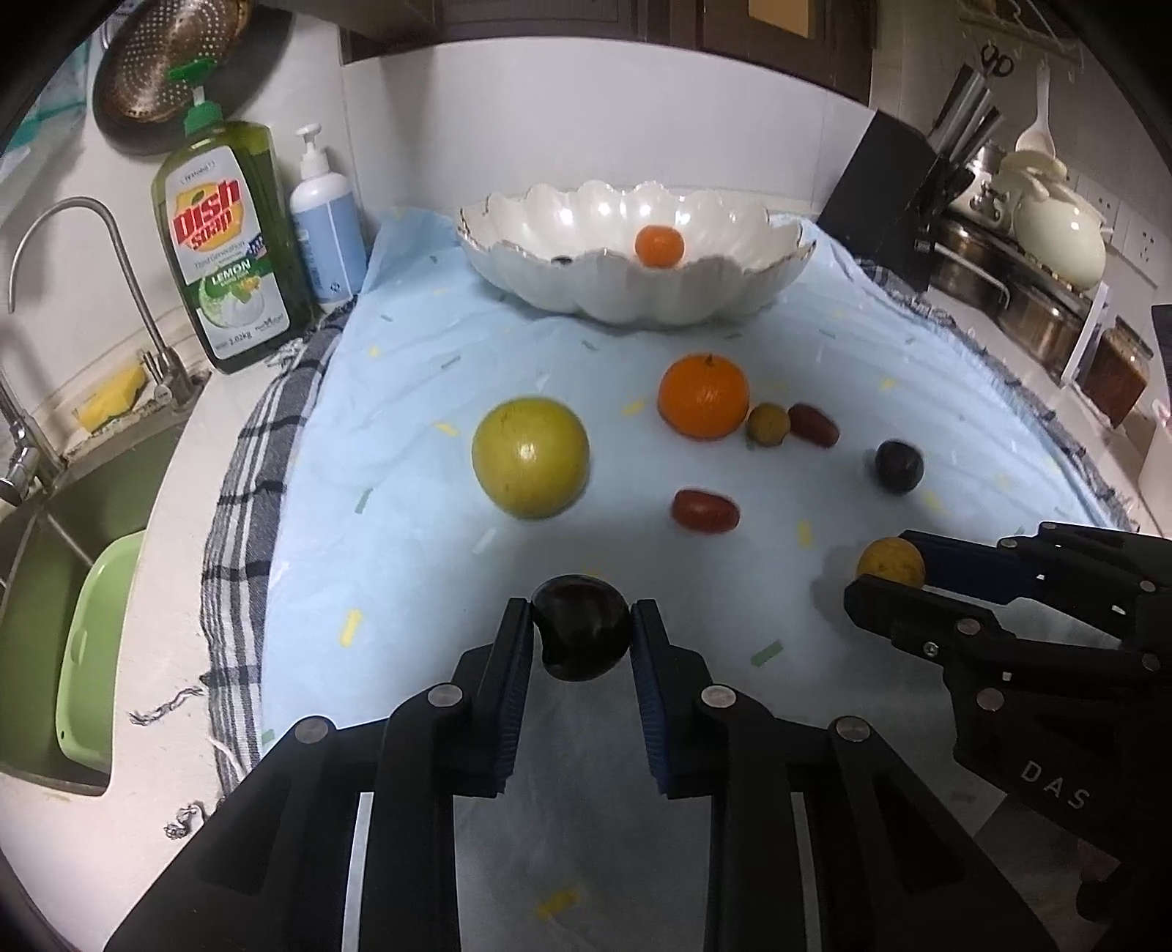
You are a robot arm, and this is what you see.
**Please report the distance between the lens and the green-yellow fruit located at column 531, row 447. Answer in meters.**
0.16 m

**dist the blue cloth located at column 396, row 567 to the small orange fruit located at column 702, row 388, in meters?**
0.16 m

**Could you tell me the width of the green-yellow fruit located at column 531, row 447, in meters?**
0.05 m

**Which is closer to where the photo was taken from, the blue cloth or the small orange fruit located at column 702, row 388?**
the blue cloth

